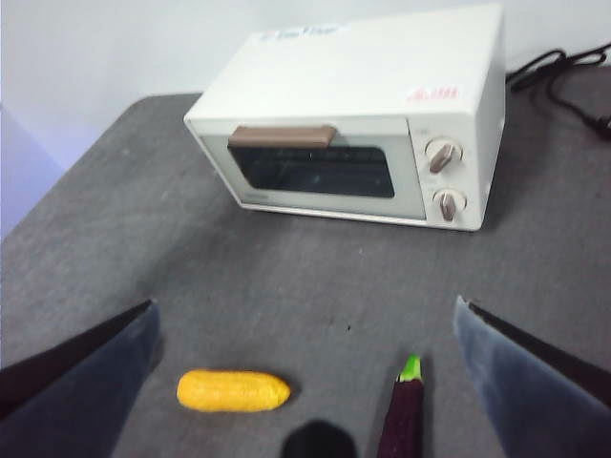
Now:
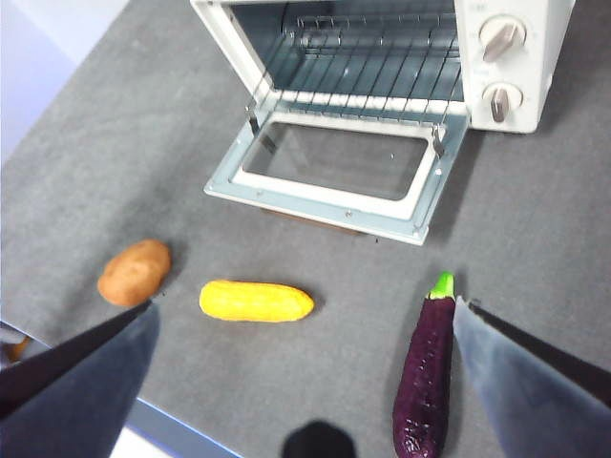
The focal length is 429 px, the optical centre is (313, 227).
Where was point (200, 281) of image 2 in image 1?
[178, 373]
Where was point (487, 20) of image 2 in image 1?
[430, 141]
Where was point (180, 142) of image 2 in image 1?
[164, 239]
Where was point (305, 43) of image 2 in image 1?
[281, 155]
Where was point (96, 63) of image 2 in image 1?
[87, 168]
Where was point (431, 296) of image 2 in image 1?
[400, 378]
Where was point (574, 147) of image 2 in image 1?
[515, 242]
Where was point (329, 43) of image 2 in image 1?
[301, 155]
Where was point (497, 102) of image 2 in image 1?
[445, 204]
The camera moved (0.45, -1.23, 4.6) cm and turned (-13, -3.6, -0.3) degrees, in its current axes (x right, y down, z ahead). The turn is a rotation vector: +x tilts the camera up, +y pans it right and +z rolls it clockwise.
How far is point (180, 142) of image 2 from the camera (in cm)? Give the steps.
Same point in image 1: (164, 239)
Lens distortion: small
With the camera's turn undone = (164, 239) rotated by (13, 3.6, 0.3) degrees = (191, 141)
Disparity in x = 191 - 180 = 11 px
Pixels from centre = 191 - 313 = -122 px
Depth = (focal length * move right - pixels from centre * move ahead) / disparity = (429 * 0.45 - (-122) * 4.6) / 11 = (193.05 - (-561.2)) / 11 = 754.25 / 11 = 68.6 cm
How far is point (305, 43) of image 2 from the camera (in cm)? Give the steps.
Same point in image 1: (281, 155)
Lens distortion: small
With the camera's turn undone = (281, 155) rotated by (13, 3.6, 0.3) degrees = (308, 49)
Disparity in y = 49 - 43 = 6 px, too small to triangulate
Estimated depth ~ 62.5 cm
